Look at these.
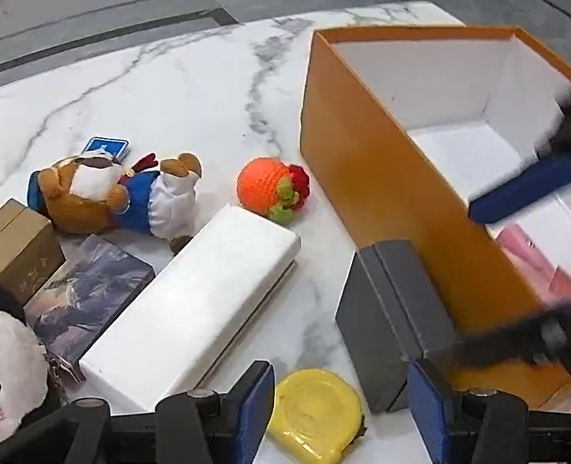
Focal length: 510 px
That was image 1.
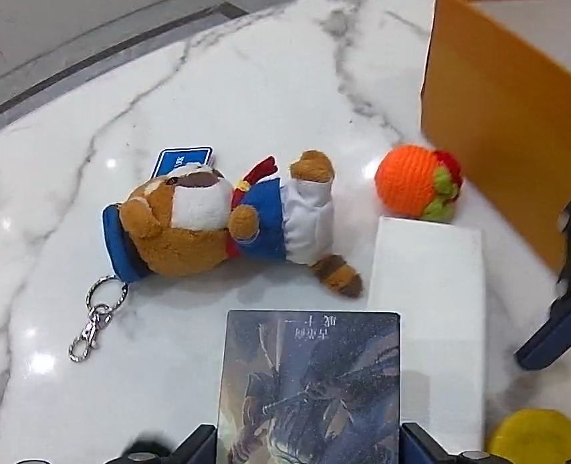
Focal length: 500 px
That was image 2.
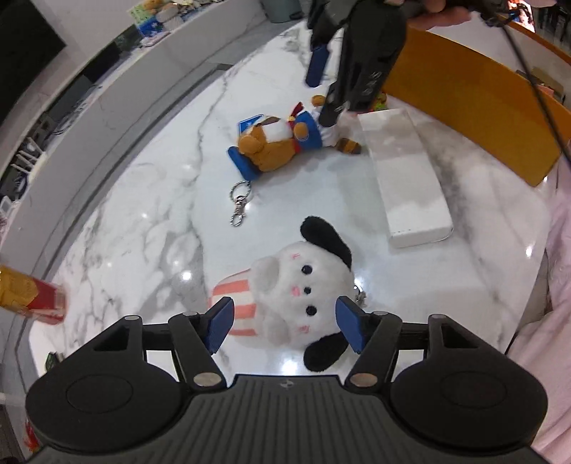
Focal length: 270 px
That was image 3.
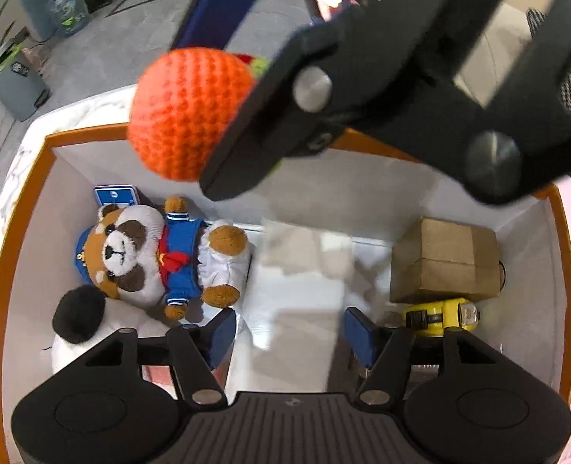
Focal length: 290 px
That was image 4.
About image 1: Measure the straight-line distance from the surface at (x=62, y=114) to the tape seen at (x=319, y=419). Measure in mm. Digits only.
371

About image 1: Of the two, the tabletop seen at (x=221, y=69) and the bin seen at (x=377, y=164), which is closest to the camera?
bin

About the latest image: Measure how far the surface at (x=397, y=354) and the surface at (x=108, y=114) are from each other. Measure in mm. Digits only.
335

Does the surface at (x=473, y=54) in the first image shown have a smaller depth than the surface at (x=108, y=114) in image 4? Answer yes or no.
No

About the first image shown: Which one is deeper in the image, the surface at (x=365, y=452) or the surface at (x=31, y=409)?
surface at (x=365, y=452)

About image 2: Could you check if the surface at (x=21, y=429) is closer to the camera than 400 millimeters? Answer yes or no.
Yes

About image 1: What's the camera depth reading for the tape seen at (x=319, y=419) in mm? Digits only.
257

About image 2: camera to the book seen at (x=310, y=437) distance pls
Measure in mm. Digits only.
118

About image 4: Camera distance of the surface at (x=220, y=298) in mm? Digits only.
178

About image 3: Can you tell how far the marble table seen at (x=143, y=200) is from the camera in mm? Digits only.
345

